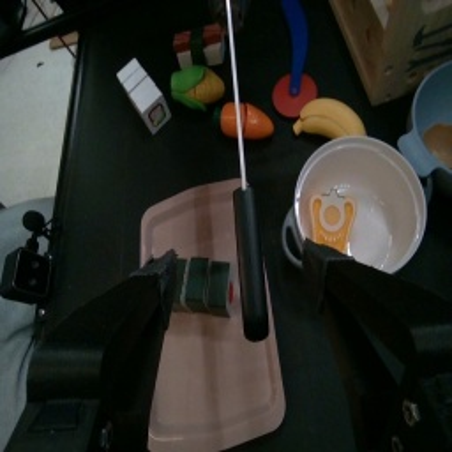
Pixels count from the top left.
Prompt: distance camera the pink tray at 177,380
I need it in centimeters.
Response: 31.0 centimeters

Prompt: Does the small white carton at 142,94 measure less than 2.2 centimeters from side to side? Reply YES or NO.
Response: NO

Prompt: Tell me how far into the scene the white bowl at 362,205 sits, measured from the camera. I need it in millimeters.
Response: 304 millimeters

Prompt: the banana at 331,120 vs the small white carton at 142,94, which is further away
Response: the small white carton

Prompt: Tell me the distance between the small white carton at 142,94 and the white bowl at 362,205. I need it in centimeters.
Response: 34.3 centimeters

